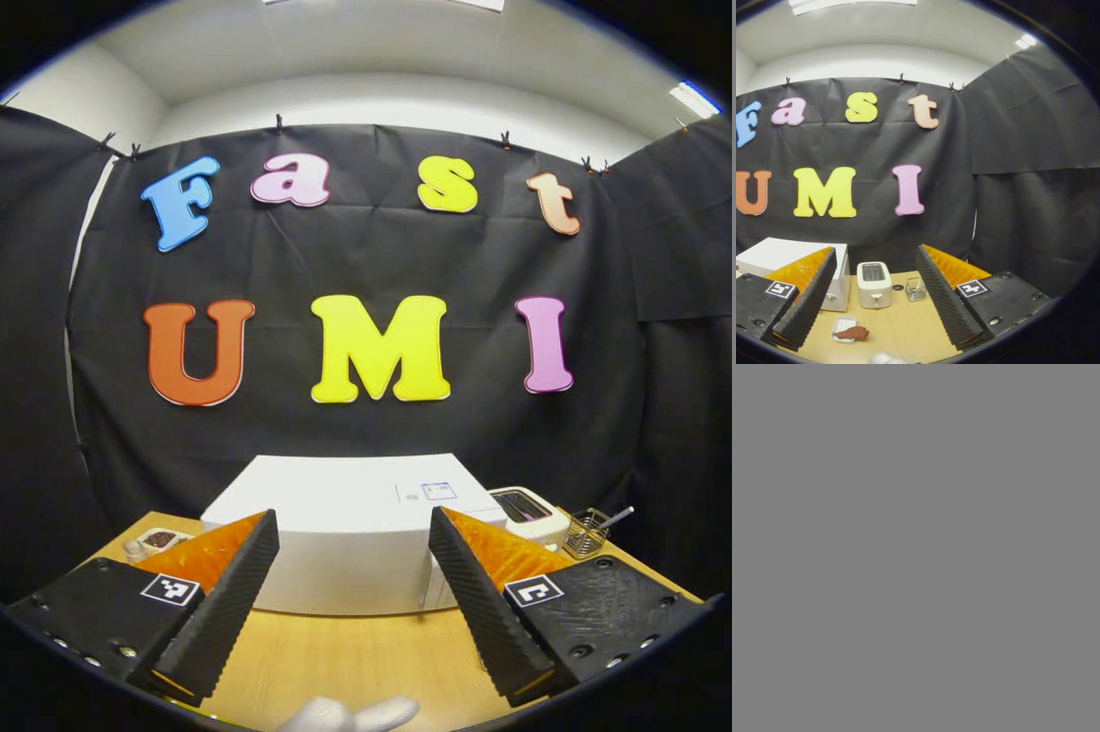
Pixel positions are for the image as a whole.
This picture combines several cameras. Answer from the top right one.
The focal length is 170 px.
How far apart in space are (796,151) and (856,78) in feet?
2.310

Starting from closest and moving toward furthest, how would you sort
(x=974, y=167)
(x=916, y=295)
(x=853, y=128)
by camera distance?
(x=916, y=295)
(x=853, y=128)
(x=974, y=167)

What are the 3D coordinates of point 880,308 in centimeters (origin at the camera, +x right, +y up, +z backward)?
(-9.5, -55.2, -43.3)

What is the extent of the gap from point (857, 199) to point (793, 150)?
496mm

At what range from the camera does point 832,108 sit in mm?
787

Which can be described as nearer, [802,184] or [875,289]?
[875,289]

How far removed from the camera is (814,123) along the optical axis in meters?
0.743

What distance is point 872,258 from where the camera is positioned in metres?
0.804

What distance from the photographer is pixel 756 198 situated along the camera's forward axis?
53.4 cm

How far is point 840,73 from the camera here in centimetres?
81.9

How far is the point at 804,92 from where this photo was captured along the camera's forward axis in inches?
28.05

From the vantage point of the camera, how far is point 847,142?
809mm

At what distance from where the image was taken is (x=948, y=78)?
1.094 meters

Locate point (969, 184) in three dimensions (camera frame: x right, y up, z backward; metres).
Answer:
(0.331, -0.018, -0.986)

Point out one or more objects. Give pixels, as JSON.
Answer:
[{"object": "table", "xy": [898, 323]}]

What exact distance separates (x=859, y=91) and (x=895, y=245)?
3.618ft

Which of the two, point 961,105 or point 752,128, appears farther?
point 961,105

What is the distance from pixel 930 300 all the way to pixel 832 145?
101.1 centimetres
